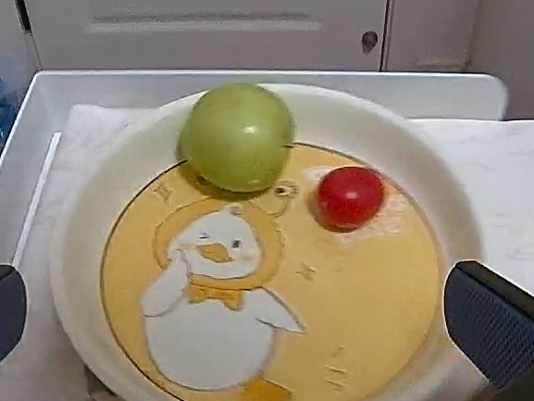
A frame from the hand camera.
Q: which one's actually smaller, the red cherry tomato seen at 349,194 or the apple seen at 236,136?
A: red cherry tomato
Q: Which direction, right or left, gets the apple over to the red cherry tomato seen at 349,194?
A: right
